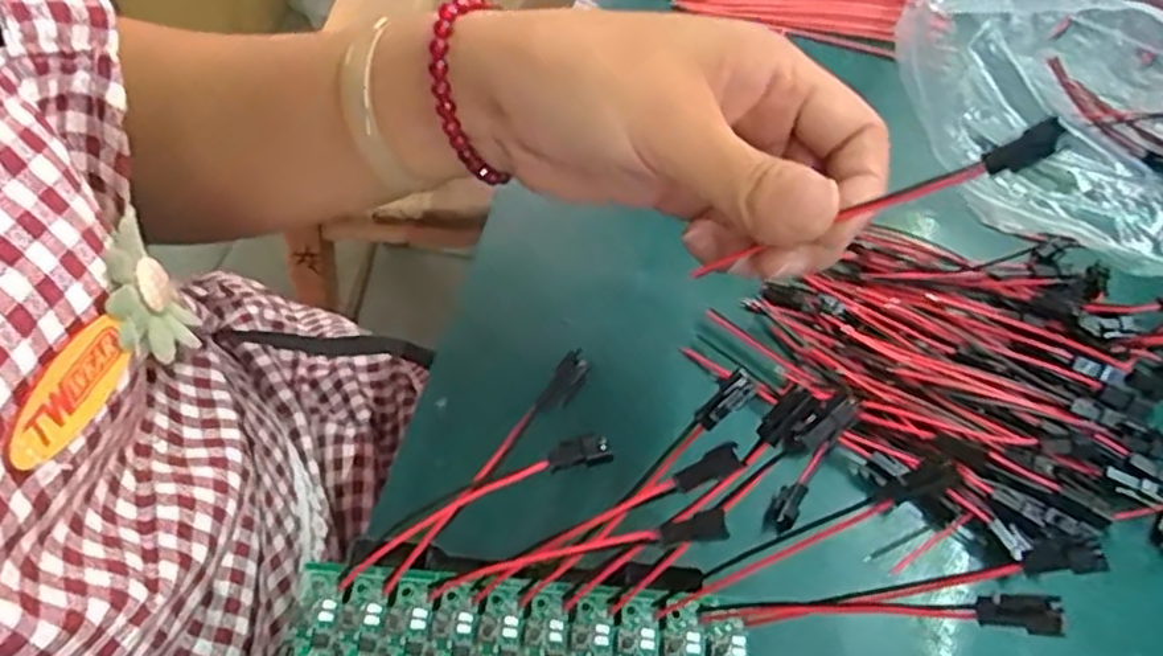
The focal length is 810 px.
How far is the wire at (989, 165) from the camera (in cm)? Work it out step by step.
Endpoints: (698, 276), (1059, 122)
True span ~ 10.6 cm
Apparent span = sqrt((1059 - 698)**2 + (276 - 122)**2) = 392 px
Distance = focal length * true span / apparent span = 810 * 10.6 / 392 = 21.9 cm
